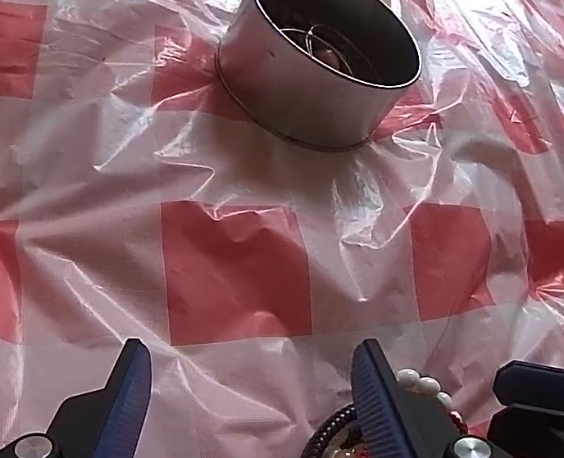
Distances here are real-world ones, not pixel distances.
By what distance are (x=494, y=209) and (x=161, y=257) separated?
187mm

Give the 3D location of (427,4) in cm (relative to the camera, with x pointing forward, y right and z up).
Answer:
(38.3, 12.4, 18.7)

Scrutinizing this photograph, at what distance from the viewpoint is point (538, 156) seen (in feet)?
1.060

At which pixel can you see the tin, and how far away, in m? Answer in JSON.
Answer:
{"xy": [317, 76], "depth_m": 0.214}

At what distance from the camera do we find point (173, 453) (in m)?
0.146

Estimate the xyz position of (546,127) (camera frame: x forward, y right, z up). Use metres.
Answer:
(0.342, 0.202, 0.076)

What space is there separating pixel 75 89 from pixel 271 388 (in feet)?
0.484

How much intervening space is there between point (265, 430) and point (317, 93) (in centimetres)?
14.3

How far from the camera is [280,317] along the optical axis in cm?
19.4

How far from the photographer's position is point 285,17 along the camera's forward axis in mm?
265

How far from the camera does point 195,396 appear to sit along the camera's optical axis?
0.163 metres

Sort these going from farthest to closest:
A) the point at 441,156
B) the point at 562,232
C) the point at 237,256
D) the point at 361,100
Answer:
the point at 562,232 → the point at 441,156 → the point at 361,100 → the point at 237,256

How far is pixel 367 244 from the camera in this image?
0.218 m

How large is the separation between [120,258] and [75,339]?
0.035 metres

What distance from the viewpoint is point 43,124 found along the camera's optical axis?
0.188 m

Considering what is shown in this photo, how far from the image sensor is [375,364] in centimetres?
11.2

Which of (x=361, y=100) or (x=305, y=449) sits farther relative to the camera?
(x=361, y=100)

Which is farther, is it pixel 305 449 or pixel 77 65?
pixel 77 65
